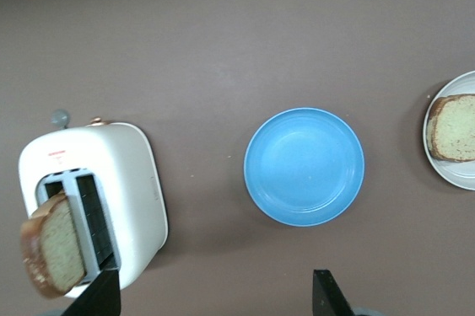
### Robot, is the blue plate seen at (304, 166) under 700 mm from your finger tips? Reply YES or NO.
YES

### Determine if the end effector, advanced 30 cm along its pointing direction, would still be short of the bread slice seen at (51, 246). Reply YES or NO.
NO

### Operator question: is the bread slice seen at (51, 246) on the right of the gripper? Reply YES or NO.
NO

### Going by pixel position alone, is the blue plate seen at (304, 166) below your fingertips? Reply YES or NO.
NO

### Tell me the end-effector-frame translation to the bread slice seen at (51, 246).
201 mm to the left, 61 mm down and 196 mm forward

